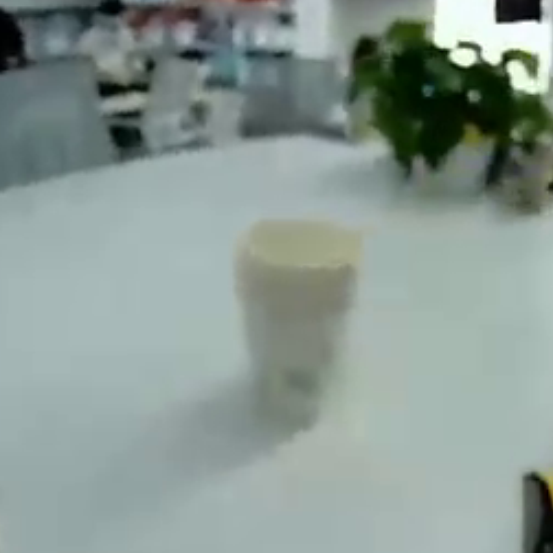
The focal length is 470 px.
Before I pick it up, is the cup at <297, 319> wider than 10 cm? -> No.
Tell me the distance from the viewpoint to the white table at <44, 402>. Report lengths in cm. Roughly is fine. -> About 31 cm.
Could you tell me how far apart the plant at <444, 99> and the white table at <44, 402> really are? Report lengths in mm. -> About 679 mm.
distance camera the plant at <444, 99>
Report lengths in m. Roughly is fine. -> About 0.64 m.
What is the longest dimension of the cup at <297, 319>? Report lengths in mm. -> About 128 mm.
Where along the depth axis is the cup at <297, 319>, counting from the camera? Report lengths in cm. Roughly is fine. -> About 25 cm.
